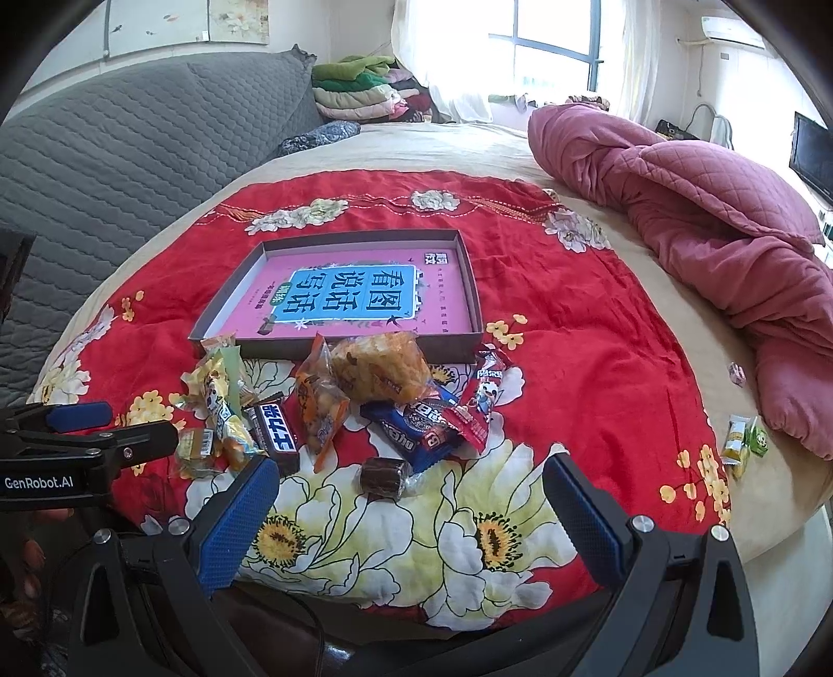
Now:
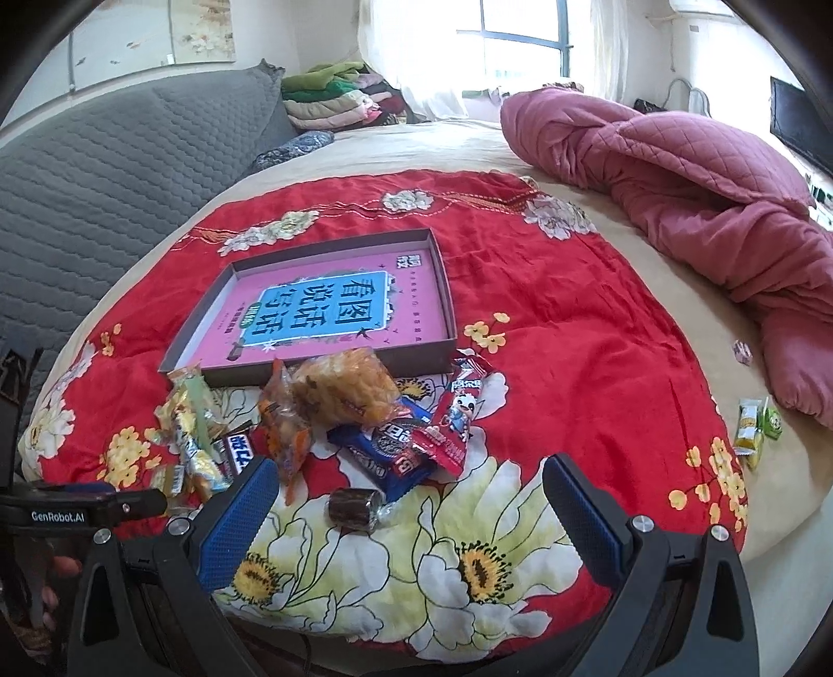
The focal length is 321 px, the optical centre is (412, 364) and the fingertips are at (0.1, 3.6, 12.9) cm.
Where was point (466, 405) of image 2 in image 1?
[490, 391]
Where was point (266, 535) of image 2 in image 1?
[295, 499]
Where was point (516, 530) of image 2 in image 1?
[527, 505]
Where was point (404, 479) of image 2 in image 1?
[430, 453]
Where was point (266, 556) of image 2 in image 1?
[294, 519]
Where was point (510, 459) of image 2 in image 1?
[524, 443]
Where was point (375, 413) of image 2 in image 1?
[410, 391]
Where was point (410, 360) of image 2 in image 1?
[437, 349]
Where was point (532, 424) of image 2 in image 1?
[544, 415]
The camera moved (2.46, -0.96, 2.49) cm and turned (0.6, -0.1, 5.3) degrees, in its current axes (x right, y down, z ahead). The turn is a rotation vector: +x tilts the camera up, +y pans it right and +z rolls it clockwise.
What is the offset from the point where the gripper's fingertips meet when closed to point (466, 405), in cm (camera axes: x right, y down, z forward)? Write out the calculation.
Same point in image 1: (490, 391)
Lens distortion: small
With the camera's turn undone = (490, 391) rotated by (-0.6, 0.1, -5.3) degrees = (493, 387)
Shift in x = 493 − 466 = 27 px
Pixels from centre = 493 − 412 = 81 px
Depth = (focal length × move right − pixels from centre × move ahead) ÷ shift = (321 × 2.46 − 81 × 2.49) ÷ 27 = (789.66 − 201.69) ÷ 27 = 587.97 ÷ 27 = 21.8 cm
Right of the camera = (x − centre x) × depth ÷ focal length = (466 − 412) × 21.8 ÷ 321 = 3.7 cm
Down from the camera = (y − centre y) × depth ÷ focal length = (405 − 364) × 21.8 ÷ 321 = 2.8 cm
Offset = (right, down, depth) − fingertips = (3.7, 2.8, 21.8) − (0.1, 3.6, 12.9) = (3.6, -0.8, 8.9) cm
Between the fingers? no
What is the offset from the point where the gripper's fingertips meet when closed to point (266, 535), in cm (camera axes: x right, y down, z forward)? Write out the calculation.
Same point in image 1: (295, 499)
Lens distortion: too large to triangulate
Depth by eye ≈ 17.9 cm
Right of the camera ≈ -9.9 cm
Down from the camera ≈ 11.6 cm
Offset = (right, down, depth) − fingertips = (-9.9, 11.6, 17.9) − (0.1, 3.6, 12.9) = (-10.0, 8.0, 5.0) cm
Between the fingers? no
